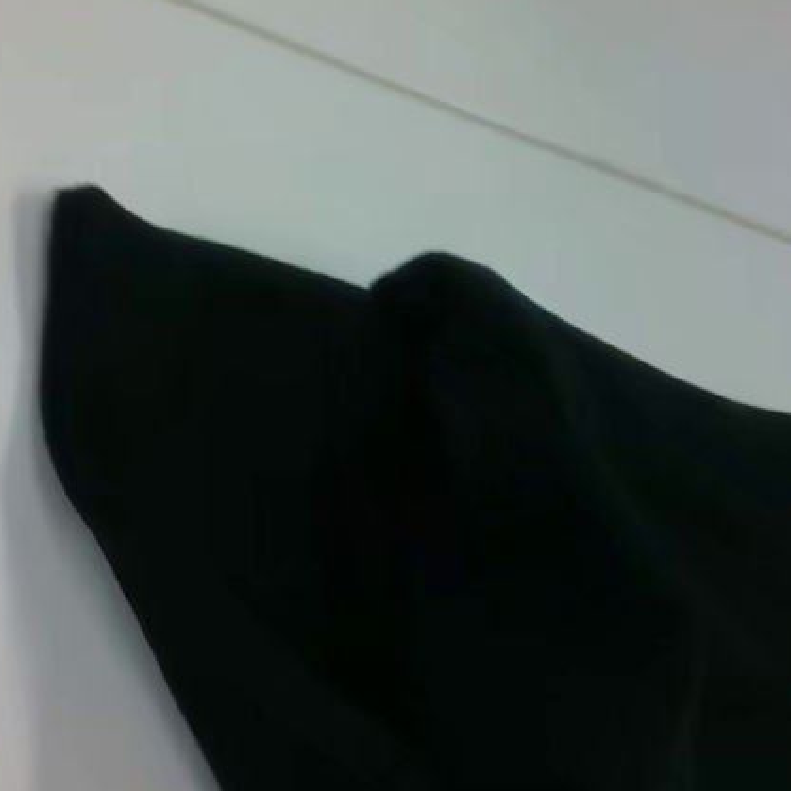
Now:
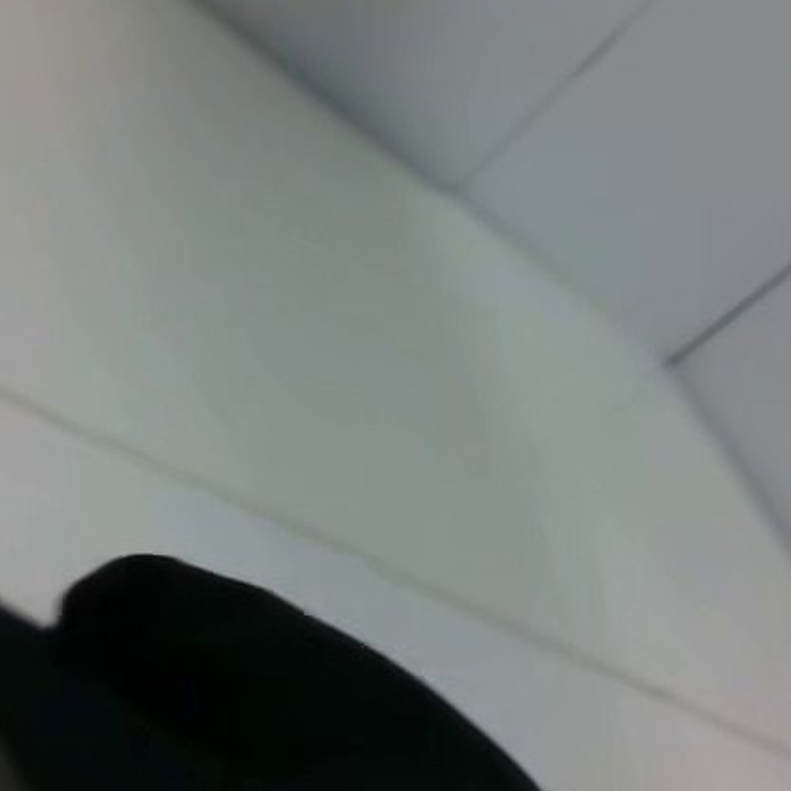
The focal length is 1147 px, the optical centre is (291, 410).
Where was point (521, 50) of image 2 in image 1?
out of view
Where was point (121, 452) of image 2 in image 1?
[386, 98]
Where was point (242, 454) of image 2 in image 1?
[535, 91]
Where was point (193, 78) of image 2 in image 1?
out of view
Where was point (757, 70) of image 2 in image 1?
out of view
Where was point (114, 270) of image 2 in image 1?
out of view
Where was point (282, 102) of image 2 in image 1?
out of view
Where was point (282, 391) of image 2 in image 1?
[581, 9]
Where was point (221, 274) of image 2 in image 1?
out of view
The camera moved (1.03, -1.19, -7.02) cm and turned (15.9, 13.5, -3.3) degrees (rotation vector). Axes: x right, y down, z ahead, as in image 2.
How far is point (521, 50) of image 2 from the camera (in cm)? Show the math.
In image 1: out of view, so can't triangulate
Depth ≈ 101.7 cm
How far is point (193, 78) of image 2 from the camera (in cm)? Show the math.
In image 1: out of view, so can't triangulate
Depth ≈ 80.4 cm
